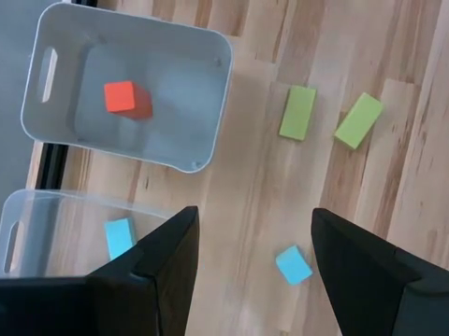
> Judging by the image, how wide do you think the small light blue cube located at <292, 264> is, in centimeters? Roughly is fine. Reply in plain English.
Approximately 3cm.
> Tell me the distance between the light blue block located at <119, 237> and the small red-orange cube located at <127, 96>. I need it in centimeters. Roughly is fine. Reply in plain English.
Around 16cm, point to point.
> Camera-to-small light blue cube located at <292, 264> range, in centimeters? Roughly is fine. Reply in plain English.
That's 33cm.
